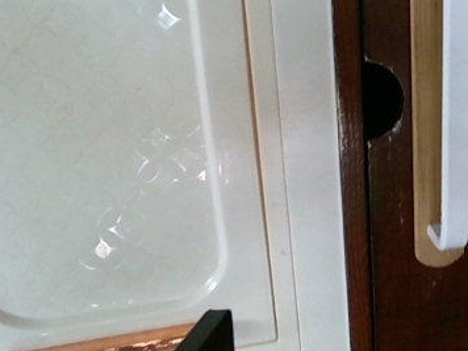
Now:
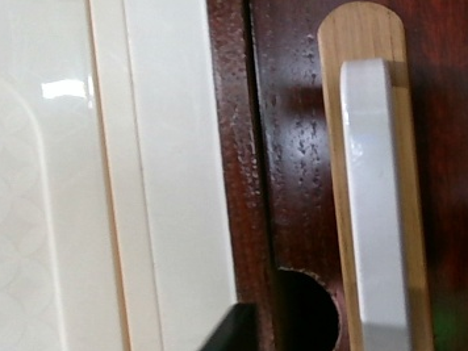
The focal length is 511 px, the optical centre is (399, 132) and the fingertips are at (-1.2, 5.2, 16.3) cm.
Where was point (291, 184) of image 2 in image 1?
[379, 0]
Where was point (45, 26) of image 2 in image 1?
out of view
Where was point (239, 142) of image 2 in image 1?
out of view
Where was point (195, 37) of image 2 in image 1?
out of view
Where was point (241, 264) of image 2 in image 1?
[341, 56]
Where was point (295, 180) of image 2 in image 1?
out of view
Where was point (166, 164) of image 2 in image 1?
out of view
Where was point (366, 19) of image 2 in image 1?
out of view
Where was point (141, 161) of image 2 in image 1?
out of view
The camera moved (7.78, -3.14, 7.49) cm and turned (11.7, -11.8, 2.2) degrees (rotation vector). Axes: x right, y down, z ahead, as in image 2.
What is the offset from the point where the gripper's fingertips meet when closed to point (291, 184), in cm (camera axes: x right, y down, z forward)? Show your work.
Same point in image 1: (379, 0)
Lens distortion: small
With the camera's turn undone = (379, 0) rotated by (-11.7, 11.8, -2.2) degrees = (481, 105)
Disparity in x = 481 - 291 = 190 px
Pixels from centre = 481 - 399 = 82 px
Depth = (focal length * move right - pixels from centre * move ahead) / disparity = (511 * 7.78 - 82 * 7.49) / 190 = (3975.58 - 614.18) / 190 = 3361.4 / 190 = 17.7 cm
Right of the camera = (x - centre x) * depth / focal length = (291 - 399) * 17.7 / 511 = -3.7 cm
Down from the camera = (y - centre y) * depth / focal length = (184 - 132) * 17.7 / 511 = 1.8 cm
From the fingertips = (right, down, depth) - fingertips = (-3.7, 1.8, 17.7) - (-1.2, 5.2, 16.3) = (-2.5, -3.4, 1.4) cm
Between the fingers? no
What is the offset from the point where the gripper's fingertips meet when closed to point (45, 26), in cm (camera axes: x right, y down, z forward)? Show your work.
Same point in image 1: out of view, so can't triangulate
Depth by eye ~ 17.3 cm
Right of the camera = (x - centre x) * depth / focal length = (45 - 399) * 17.3 / 511 = -12.0 cm
Down from the camera = (y - centre y) * depth / focal length = (26 - 132) * 17.3 / 511 = -3.6 cm
From the fingertips = (right, down, depth) - fingertips = (-12.0, -3.6, 17.3) - (-1.2, 5.2, 16.3) = (-10.8, -8.8, 1.0) cm
Between the fingers? no
